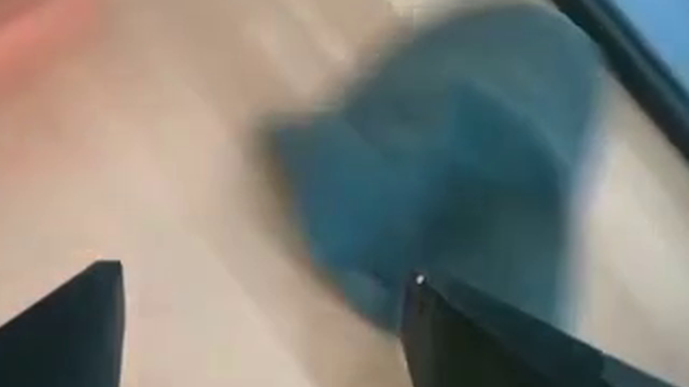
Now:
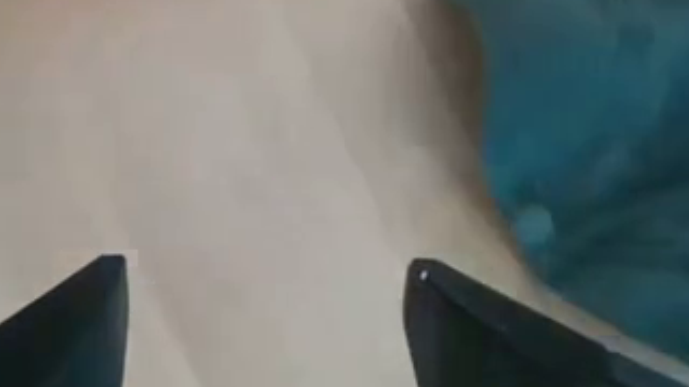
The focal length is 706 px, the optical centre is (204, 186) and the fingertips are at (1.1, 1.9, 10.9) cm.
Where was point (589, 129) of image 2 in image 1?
[377, 214]
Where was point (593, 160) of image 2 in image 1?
[387, 234]
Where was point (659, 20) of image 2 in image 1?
[402, 139]
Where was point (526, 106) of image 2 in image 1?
[327, 206]
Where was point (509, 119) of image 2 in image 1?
[318, 216]
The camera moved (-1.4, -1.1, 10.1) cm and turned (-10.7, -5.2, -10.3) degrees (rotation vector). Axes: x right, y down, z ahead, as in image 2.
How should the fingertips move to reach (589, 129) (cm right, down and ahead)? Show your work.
Match in image 1: (377, 214)
Lens distortion: small
Without the rotation = (377, 214) rotated by (10.7, 5.2, 10.3) degrees = (452, 119)
Shift in x = 452 − 589 = -137 px
Pixels from centre = 452 − 204 = 248 px
Depth = (focal length × move right − pixels from centre × move ahead) / shift = (706 × (-1.4) − 248 × 10.1) / (-137) = (-988.4 − 2504.8) / (-137) = -3493.2 / (-137) = 25.5 cm
Right of the camera = (x − centre x) × depth / focal length = (589 − 204) × 25.5 / 706 = 13.9 cm
Down from the camera = (y − centre y) × depth / focal length = (129 − 186) × 25.5 / 706 = -2.1 cm
From the fingertips = (right, down, depth) − fingertips = (13.9, -2.1, 25.5) − (1.1, 1.9, 10.9) = (12.8, -4.0, 14.6) cm
Between the fingers? no
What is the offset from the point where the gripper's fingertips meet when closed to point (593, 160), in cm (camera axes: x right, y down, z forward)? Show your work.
Match in image 1: (387, 234)
Lens distortion: small
Without the rotation = (387, 234) rotated by (10.7, 5.2, 10.3) degrees = (457, 141)
Shift in x = 457 − 593 = -136 px
Pixels from centre = 457 − 204 = 253 px
Depth = (focal length × move right − pixels from centre × move ahead) / shift = (706 × (-1.4) − 253 × 10.1) / (-136) = (-988.4 − 2555.3) / (-136) = -3543.7 / (-136) = 26.1 cm
Right of the camera = (x − centre x) × depth / focal length = (593 − 204) × 26.1 / 706 = 14.4 cm
Down from the camera = (y − centre y) × depth / focal length = (160 − 186) × 26.1 / 706 = -1.0 cm
From the fingertips = (right, down, depth) − fingertips = (14.4, -1.0, 26.1) − (1.1, 1.9, 10.9) = (13.3, -2.9, 15.2) cm
Between the fingers? no
